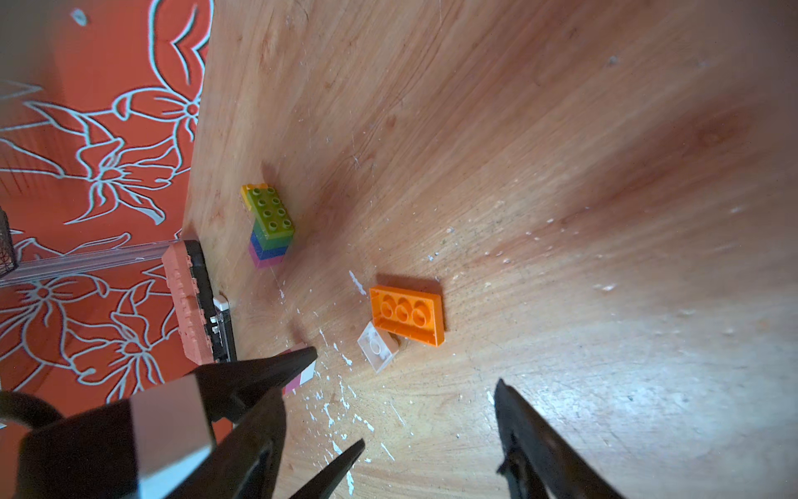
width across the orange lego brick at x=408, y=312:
3.6 cm
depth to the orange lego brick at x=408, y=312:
20.6 cm
